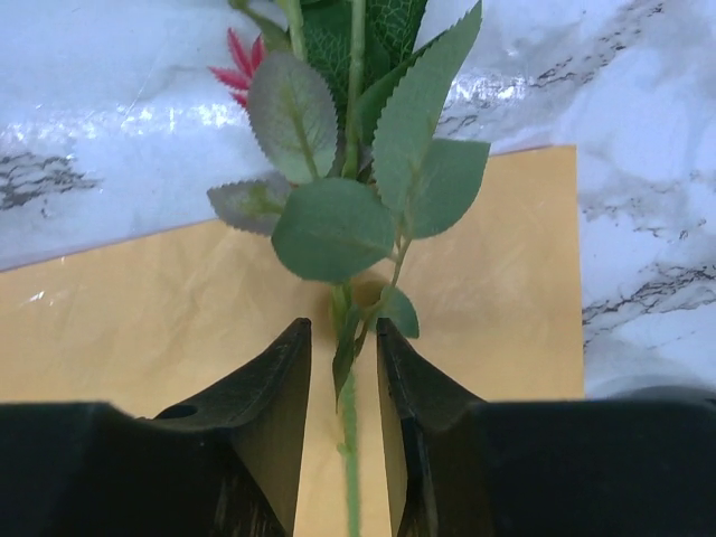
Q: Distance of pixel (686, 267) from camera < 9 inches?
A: yes
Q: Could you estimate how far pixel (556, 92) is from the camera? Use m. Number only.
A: 0.146
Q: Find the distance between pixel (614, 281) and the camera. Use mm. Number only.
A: 172
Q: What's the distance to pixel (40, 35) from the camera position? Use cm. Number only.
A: 12.7
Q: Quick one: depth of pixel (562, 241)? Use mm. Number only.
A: 164
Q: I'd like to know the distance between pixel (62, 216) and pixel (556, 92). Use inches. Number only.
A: 6.7
